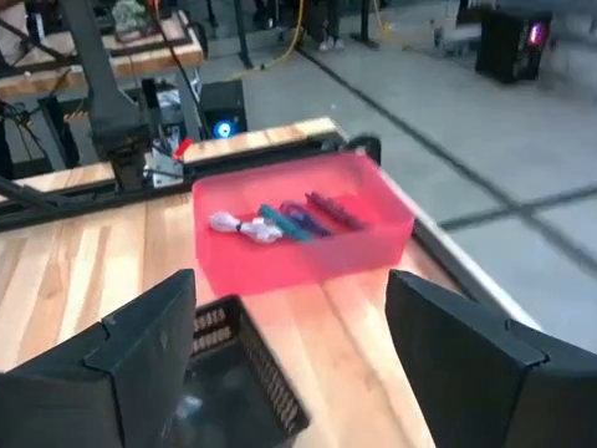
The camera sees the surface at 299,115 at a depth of 305 centimeters.
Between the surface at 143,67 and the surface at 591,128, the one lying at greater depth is the surface at 591,128.
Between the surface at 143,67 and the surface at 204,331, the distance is 144 centimeters.
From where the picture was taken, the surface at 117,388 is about 6 centimeters away.
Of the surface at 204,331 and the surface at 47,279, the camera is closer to the surface at 204,331.
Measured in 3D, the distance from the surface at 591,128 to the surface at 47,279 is 296 centimeters.
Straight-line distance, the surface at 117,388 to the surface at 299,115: 310 centimeters.
